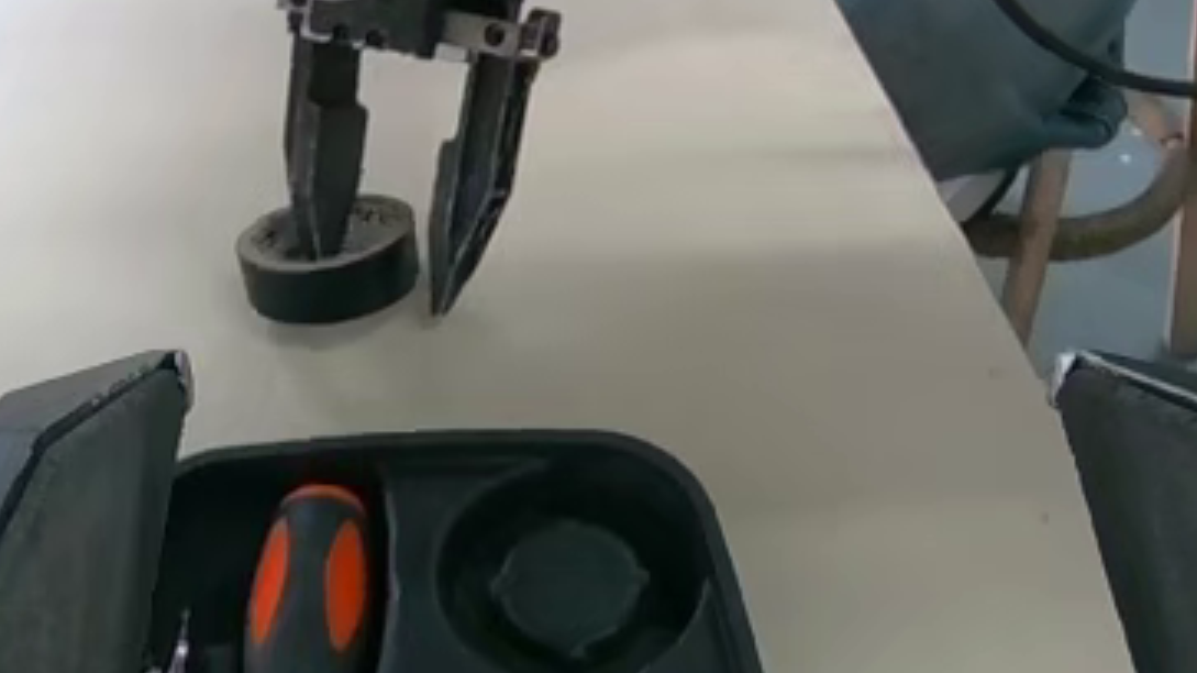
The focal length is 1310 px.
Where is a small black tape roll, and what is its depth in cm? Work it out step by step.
Pixel: (370, 275)
Edge pixels: (241, 276), (417, 249)
Size in pixels = √((417 − 241)² + (276 − 249)²) = 178 px
Real size ≈ 4.9 cm
Distance = focal length × real size / size in pixels = 1310 × 4.9 / 178 = 36.1 cm
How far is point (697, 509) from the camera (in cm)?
27.7
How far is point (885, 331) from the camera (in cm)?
34.2
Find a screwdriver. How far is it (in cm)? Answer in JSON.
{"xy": [305, 638], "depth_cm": 26.5}
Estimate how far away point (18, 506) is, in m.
0.07
